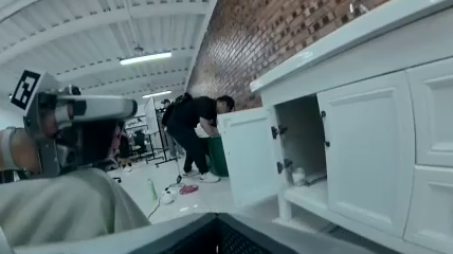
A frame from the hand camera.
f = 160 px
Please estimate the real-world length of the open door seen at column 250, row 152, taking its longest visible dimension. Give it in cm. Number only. 45.3
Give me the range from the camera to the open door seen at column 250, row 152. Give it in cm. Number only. 73.3
